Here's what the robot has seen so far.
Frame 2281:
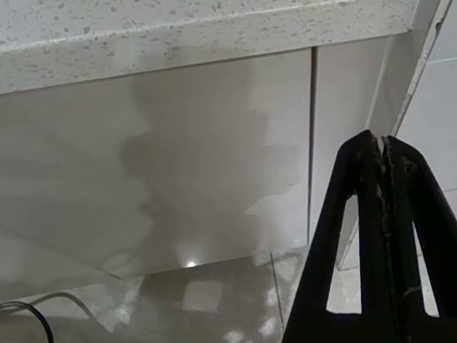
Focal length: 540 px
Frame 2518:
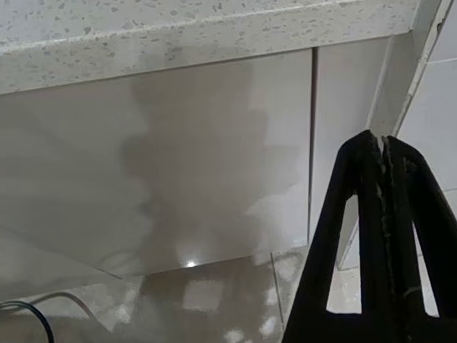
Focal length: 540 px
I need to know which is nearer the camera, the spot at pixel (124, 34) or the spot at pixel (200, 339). Looks like the spot at pixel (124, 34).
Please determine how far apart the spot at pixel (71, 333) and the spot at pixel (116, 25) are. My estimate is 83 cm.
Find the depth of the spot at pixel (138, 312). Somewhere near 100 cm.
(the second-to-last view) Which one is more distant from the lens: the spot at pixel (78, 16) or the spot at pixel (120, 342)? The spot at pixel (120, 342) sits farther back.
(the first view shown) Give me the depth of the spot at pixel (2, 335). 103 cm.
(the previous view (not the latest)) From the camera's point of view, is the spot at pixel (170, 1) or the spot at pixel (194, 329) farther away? The spot at pixel (194, 329).
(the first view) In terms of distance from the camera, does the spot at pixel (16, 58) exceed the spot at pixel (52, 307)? no
